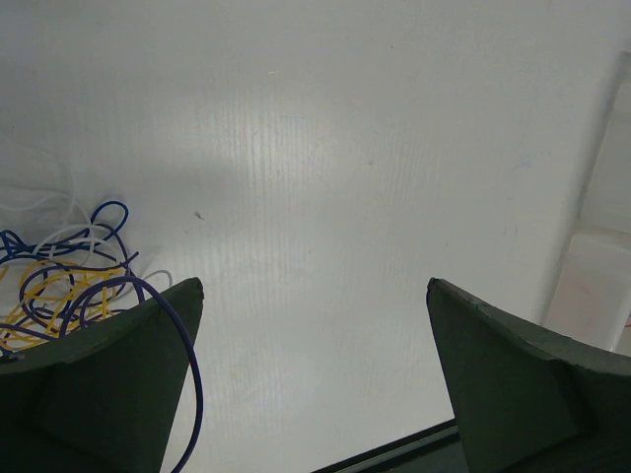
camera depth of the point at (233, 378) (cm) = 31
the point at (609, 299) to the point at (316, 227) dist (cm) = 33
the point at (316, 227) vs the point at (95, 457) closest = point at (95, 457)
more distant: the point at (609, 299) or the point at (83, 258) = point at (609, 299)
depth reading for the point at (413, 212) (cm) = 33
range to the point at (105, 239) (cm) = 23
